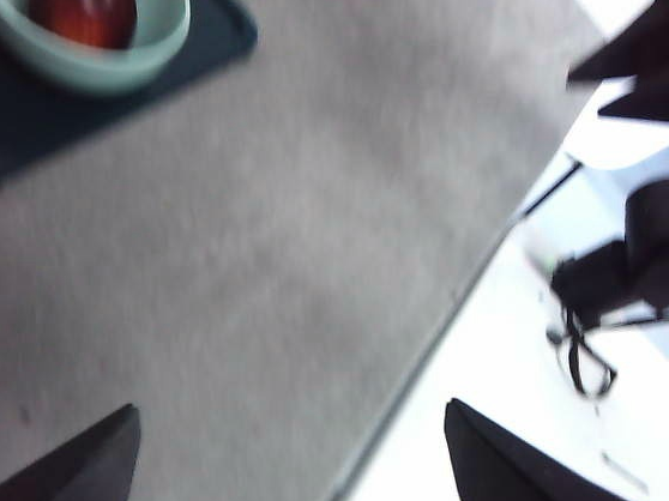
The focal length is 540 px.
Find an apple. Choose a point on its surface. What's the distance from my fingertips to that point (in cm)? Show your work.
Where the fingertips would meet: pixel (298, 416), depth ~ 12.3 cm
Apple: pixel (100, 22), depth ~ 32.2 cm
Forward = object depth - fingertip depth = 32.2 - 12.3 = 19.9 cm
Right of the fingertips ~ -11.5 cm
Down from the fingertips ~ -18.5 cm
Distance = sqrt(forward**2 + right**2 + down**2) = sqrt(19.9**2 + (-11.5)**2 + (-18.5)**2) = 29.5 cm
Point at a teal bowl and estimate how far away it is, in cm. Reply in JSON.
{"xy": [82, 68], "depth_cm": 31.9}
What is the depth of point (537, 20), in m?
0.708
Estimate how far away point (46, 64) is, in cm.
32.0
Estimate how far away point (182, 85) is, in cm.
39.1
